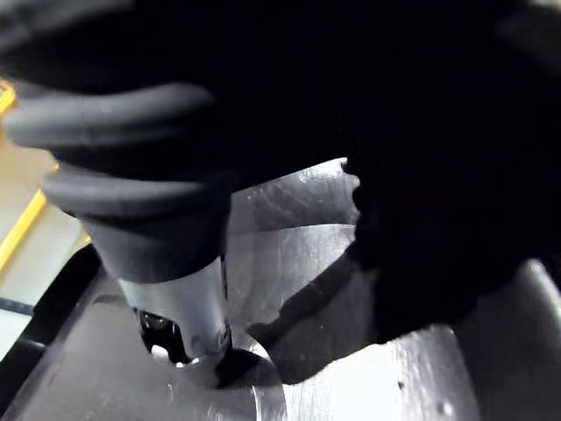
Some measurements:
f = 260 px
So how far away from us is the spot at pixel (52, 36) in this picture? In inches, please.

The camera is 1.9 inches from the spot at pixel (52, 36).

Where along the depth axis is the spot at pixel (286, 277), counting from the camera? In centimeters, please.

It's about 14.2 centimeters away.

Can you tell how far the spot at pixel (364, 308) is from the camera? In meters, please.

I'd say 0.129 meters.

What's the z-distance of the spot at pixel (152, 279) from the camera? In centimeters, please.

Roughly 6.5 centimeters.

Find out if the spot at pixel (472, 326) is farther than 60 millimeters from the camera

Yes

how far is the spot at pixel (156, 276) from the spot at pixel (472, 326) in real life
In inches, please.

Best guess: 4.7 inches.

